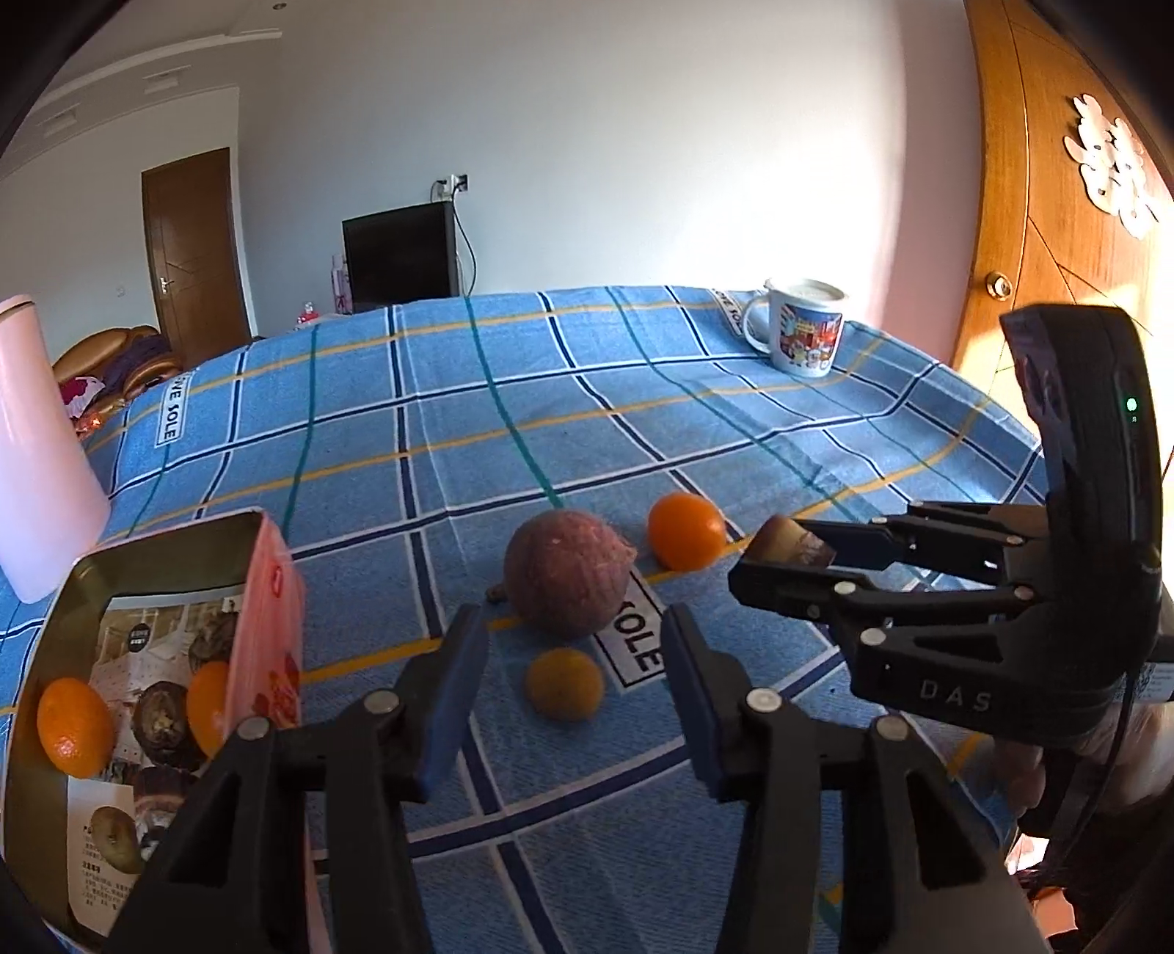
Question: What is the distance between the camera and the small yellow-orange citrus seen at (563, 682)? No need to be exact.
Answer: 14cm

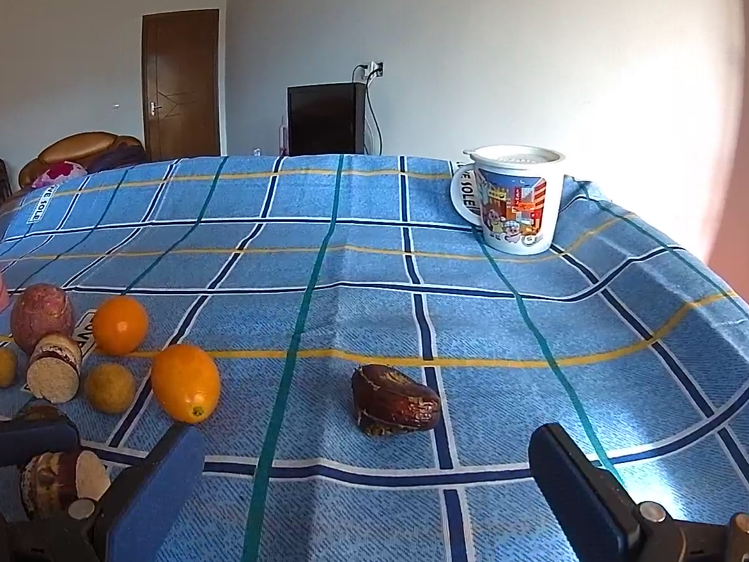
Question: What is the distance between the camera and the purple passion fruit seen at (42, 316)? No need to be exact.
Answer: 18cm

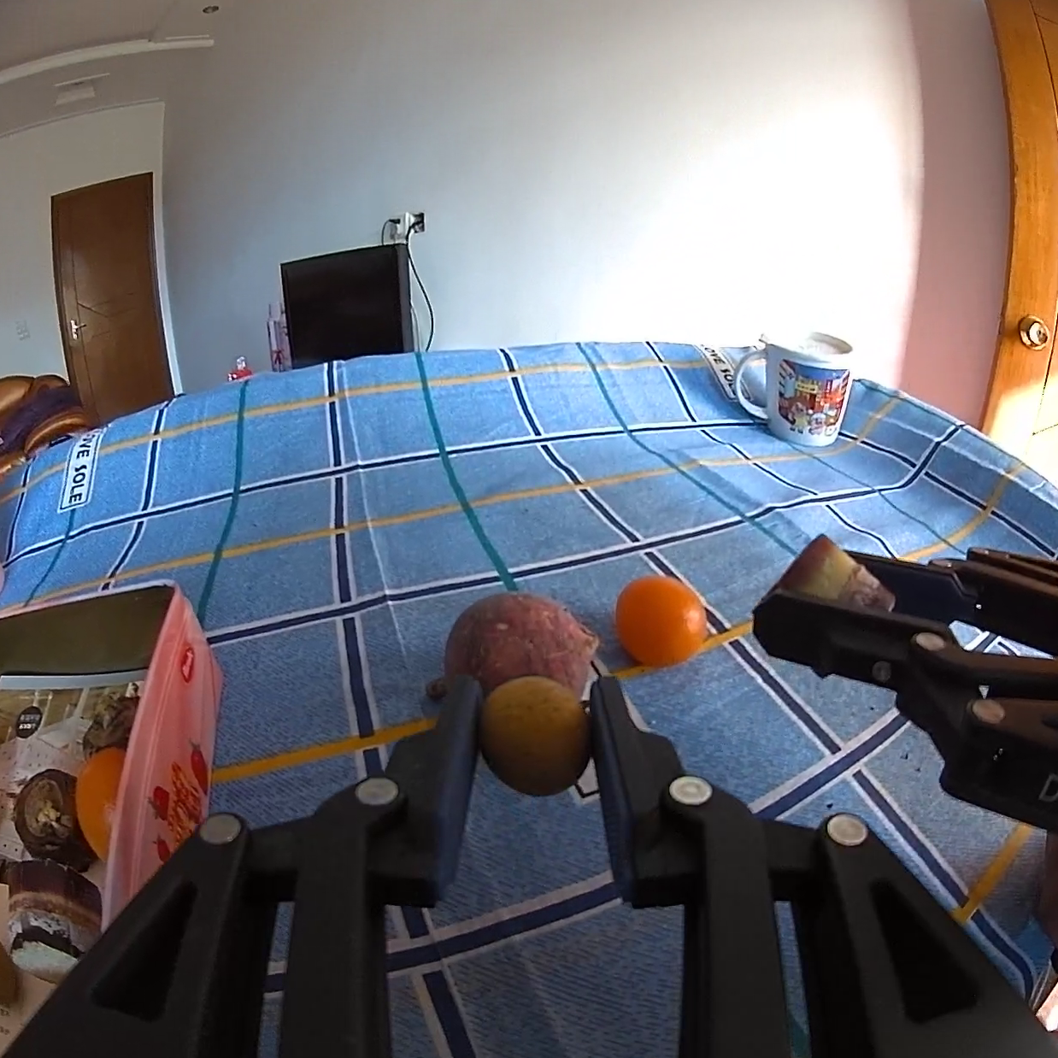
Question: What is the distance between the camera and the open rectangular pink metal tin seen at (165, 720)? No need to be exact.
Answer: 13cm

